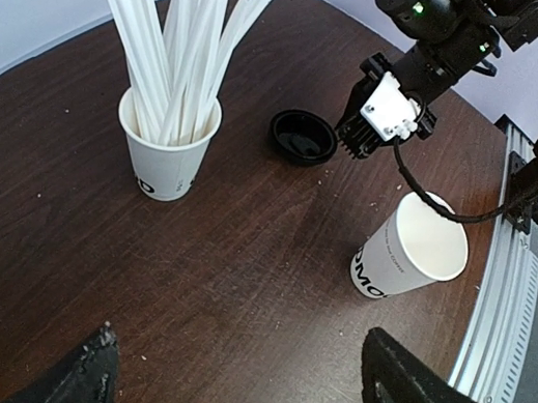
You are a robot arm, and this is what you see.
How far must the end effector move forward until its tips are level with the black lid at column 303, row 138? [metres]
0.368
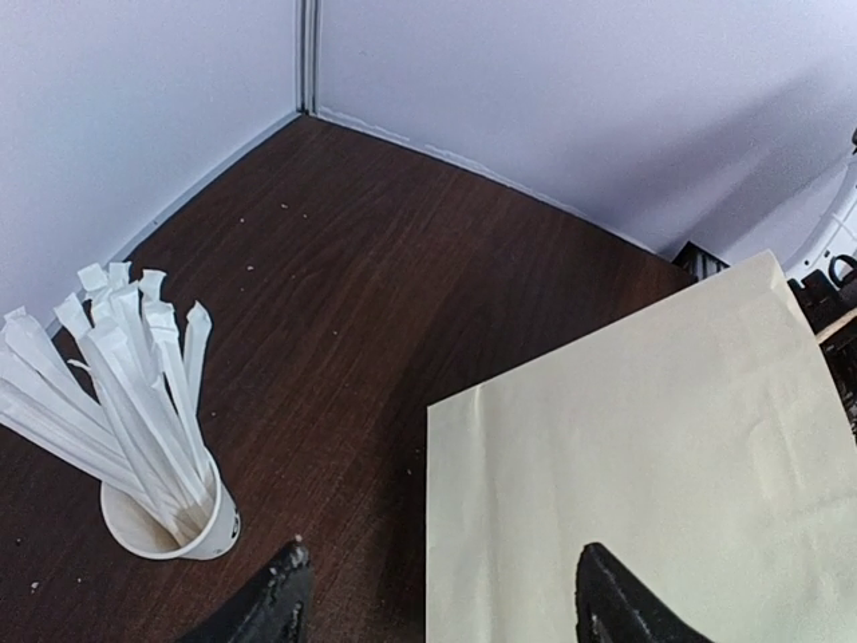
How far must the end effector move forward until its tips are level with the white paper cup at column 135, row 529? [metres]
0.096
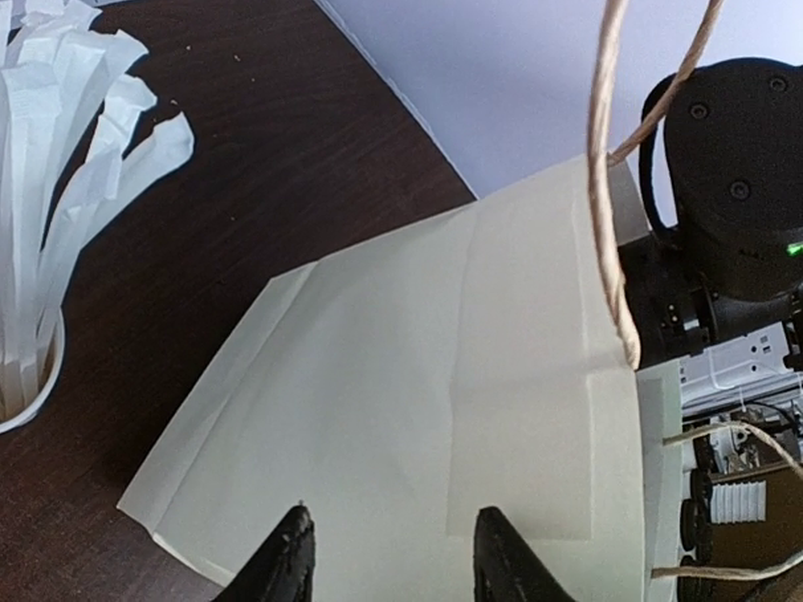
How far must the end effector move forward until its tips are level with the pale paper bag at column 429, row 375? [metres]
0.065
